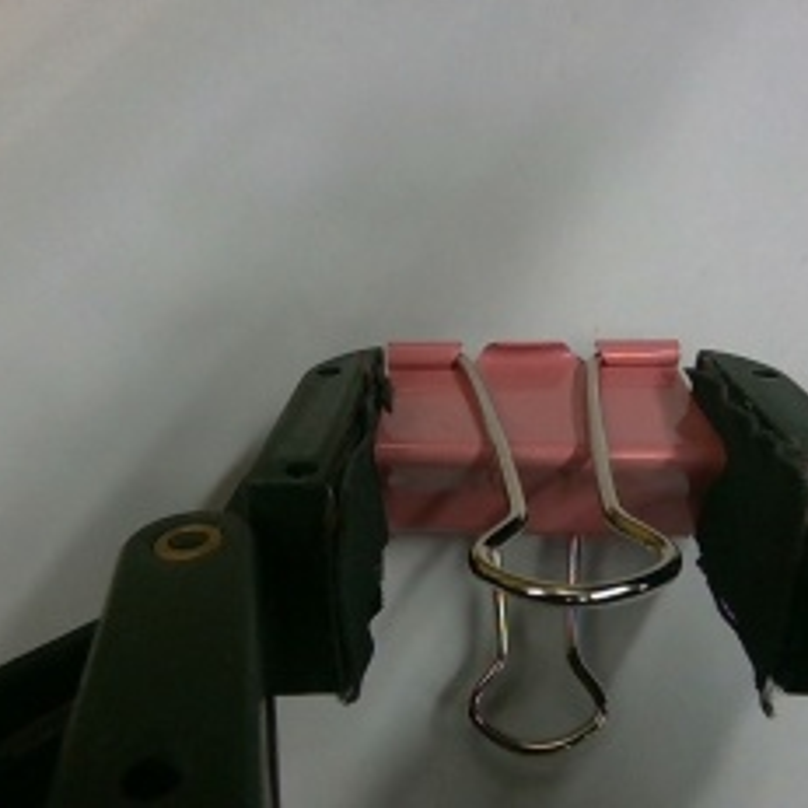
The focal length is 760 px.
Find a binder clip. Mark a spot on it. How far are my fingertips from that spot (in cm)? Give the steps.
Where the fingertips would meet: at (532, 439), depth ≈ 11.4 cm
Binder clip: at (536, 442), depth ≈ 8.3 cm
Ahead = object depth - fingertip depth = 8.3 - 11.4 = -3.1 cm
Right of the fingertips ≈ -0.2 cm
Down from the fingertips ≈ -0.2 cm
Total distance = √(ahead² + right² + down²) = √((-3.1)² + (-0.2)² + (-0.2)²) = 3.1 cm
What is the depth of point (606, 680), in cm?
10.8
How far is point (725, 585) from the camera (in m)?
0.082
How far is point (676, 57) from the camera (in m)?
0.143
